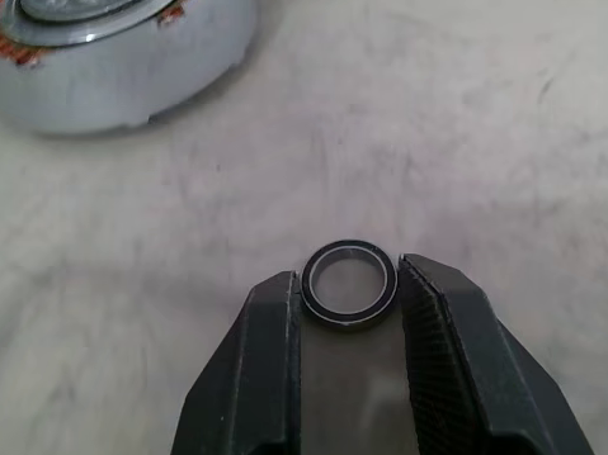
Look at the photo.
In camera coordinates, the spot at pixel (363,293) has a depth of 4.2 in.
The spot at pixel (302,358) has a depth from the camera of 4.0 in.
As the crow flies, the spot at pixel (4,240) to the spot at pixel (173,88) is 2.4 in.
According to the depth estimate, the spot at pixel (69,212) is 5.2 in from the camera.
